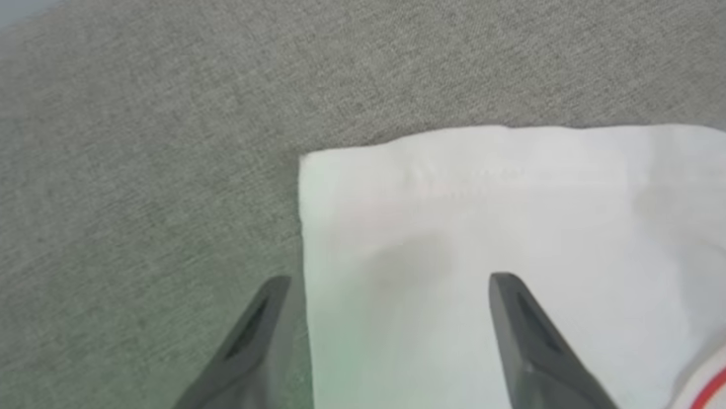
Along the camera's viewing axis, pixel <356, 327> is 5.3 inches out.
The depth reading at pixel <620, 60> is 5.8 inches.
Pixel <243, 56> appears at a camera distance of 6.3 inches.
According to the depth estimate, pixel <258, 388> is 3.2 inches from the camera.
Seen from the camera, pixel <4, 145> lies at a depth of 6.3 inches.
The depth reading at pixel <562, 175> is 5.4 inches.
